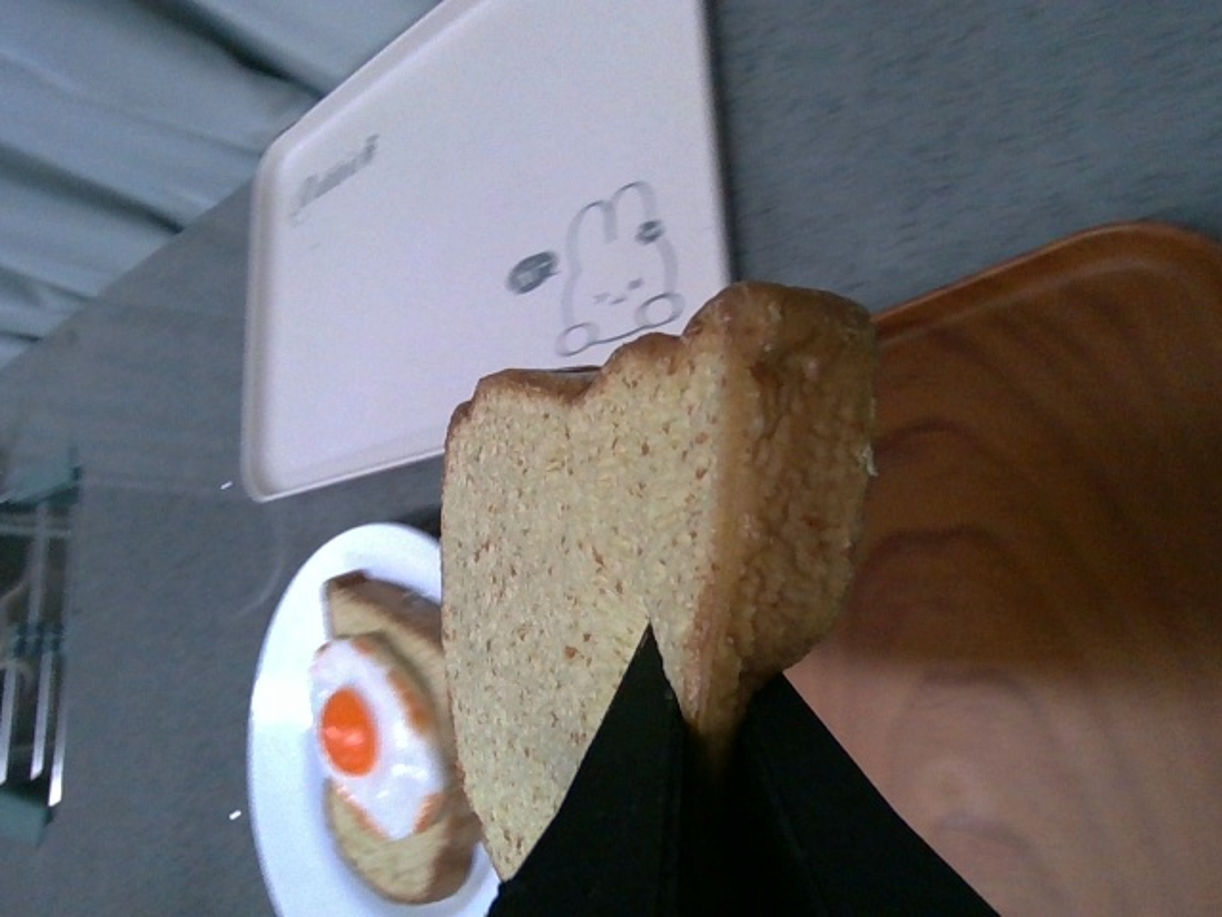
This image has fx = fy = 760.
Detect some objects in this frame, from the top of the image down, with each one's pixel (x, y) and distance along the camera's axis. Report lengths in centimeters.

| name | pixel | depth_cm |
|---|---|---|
| gray cloth | [123, 123] | 50.1 |
| white rabbit tray | [505, 182] | 38.9 |
| brown wooden tray | [1024, 658] | 21.9 |
| fried egg | [375, 730] | 33.2 |
| white plate | [304, 874] | 39.3 |

